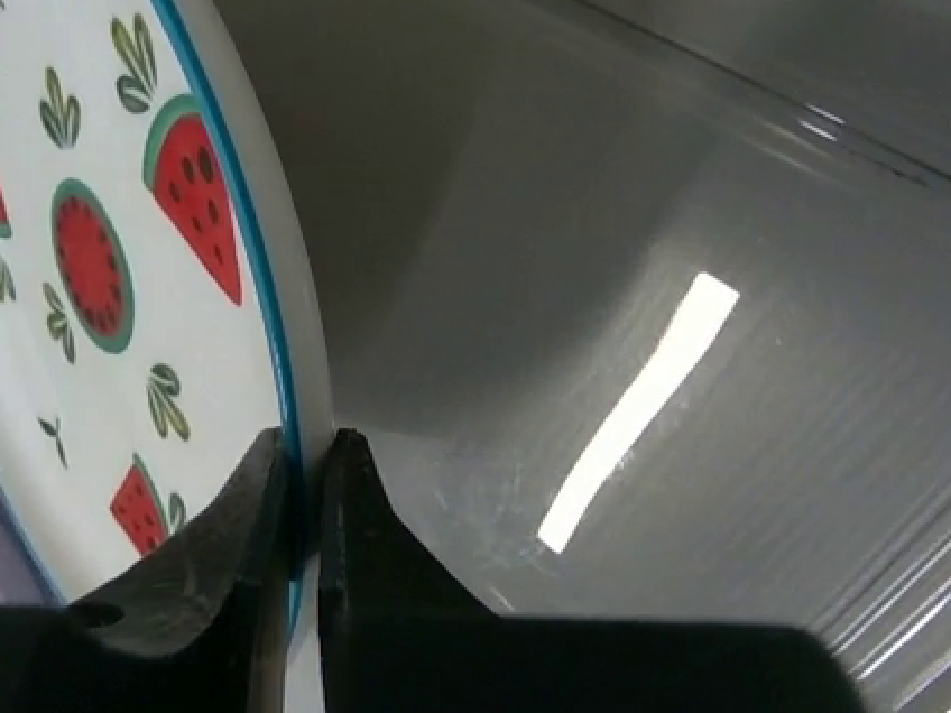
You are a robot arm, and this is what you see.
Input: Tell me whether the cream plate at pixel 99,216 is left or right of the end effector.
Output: Left, no doubt.
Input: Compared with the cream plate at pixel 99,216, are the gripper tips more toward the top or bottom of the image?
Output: The gripper tips are nearer the bottom of the image than the cream plate at pixel 99,216.
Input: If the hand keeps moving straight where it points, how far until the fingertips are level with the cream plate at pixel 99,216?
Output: About 6.0 cm, forward only.
